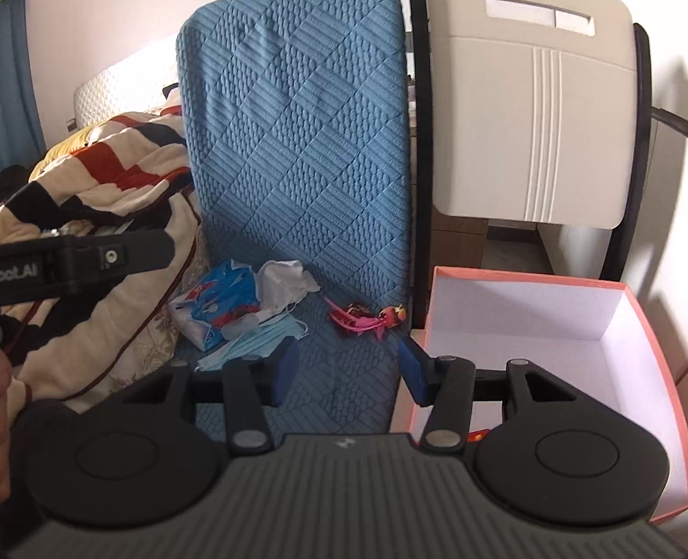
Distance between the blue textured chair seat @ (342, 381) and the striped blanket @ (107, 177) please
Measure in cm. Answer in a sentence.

I get 66.9 cm.

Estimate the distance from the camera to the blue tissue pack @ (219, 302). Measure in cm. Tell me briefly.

51.5 cm or so.

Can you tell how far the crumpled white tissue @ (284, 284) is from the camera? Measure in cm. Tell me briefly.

54.2 cm, roughly.

